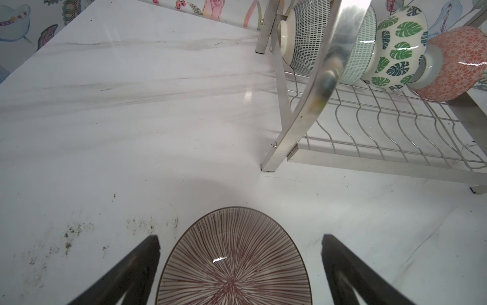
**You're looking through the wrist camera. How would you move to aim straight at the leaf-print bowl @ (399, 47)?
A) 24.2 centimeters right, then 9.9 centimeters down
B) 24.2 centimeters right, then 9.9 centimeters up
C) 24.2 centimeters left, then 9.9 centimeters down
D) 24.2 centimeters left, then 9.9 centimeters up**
B) 24.2 centimeters right, then 9.9 centimeters up

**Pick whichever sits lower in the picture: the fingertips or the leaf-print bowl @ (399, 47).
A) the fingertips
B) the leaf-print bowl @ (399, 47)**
A) the fingertips

